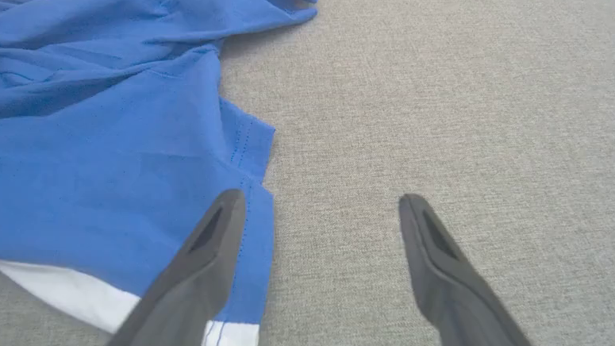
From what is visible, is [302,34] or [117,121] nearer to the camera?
[117,121]

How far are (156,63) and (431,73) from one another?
7.14 inches

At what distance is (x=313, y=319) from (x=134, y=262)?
0.084 m

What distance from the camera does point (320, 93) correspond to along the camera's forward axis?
9.72 inches

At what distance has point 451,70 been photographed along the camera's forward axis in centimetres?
26.0

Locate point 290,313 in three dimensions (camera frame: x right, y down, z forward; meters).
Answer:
(-0.007, 0.060, 0.166)

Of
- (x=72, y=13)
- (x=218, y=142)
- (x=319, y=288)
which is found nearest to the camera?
(x=319, y=288)

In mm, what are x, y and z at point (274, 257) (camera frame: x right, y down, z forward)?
(-15, 39, 181)

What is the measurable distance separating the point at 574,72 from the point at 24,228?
1.114ft

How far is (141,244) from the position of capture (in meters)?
0.181

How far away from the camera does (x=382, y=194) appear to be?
198 mm

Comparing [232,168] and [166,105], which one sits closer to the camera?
[232,168]

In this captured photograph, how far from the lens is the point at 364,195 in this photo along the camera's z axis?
19.7cm

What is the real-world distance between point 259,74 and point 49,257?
0.161 metres

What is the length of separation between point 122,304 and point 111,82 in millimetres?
141

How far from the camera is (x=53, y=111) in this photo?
0.234 m

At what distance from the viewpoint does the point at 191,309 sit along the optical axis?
0.247ft

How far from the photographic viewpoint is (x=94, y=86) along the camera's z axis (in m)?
0.238

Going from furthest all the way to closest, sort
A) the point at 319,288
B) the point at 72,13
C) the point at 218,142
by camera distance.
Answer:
the point at 72,13 → the point at 218,142 → the point at 319,288

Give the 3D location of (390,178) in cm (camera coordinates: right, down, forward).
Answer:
(4.3, 0.3, 20.3)

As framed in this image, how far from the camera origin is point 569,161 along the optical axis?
0.691 feet

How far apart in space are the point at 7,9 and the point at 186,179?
0.226 meters
